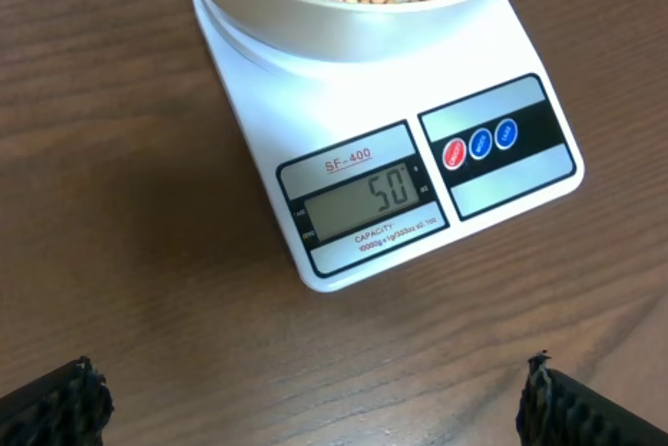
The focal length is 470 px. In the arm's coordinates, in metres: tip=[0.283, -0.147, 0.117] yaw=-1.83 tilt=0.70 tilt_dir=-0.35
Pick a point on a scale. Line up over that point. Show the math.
Scale: at (414, 145)
Spot straight below the gripper: (295, 366)
Gap right in the picture ≈ 0.054 m
Gap up in the picture ≈ 0.101 m
Picture right, in the arm's axes = (cos(yaw), sin(yaw)) = (cos(-1.83), sin(-1.83)) = (-0.256, -0.967)
Picture up, in the arm's axes = (-sin(yaw), cos(yaw)) = (0.967, -0.256)
Move = gap right * picture right + gap up * picture up = 0.054 * (-0.256, -0.967) + 0.101 * (0.967, -0.256) = (0.084, -0.078) m
New position = tip + move = (0.283, -0.147) + (0.084, -0.078) = (0.367, -0.225) m
Length of the move = sqrt(0.084^2 + (-0.078)^2) = 0.115 m
Lined up before the move (within 0.02 m)? 0.115 >= 0.02, so no
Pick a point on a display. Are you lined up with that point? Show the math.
Display: at (379, 194)
Spot straight below the gripper: (295, 366)
Gap right in the picture ≈ 0.036 m
Gap up in the picture ≈ 0.078 m
Picture right, in the arm's axes = (cos(yaw), sin(yaw)) = (cos(-1.83), sin(-1.83)) = (-0.256, -0.967)
Picture up, in the arm's axes = (-sin(yaw), cos(yaw)) = (0.967, -0.256)
Move = gap right * picture right + gap up * picture up = 0.036 * (-0.256, -0.967) + 0.078 * (0.967, -0.256) = (0.066, -0.055) m
New position = tip + move = (0.283, -0.147) + (0.066, -0.055) = (0.349, -0.202) m
Length of the move = sqrt(0.066^2 + (-0.055)^2) = 0.086 m
Lined up (within 0.02 m)? 0.086 >= 0.02, so no
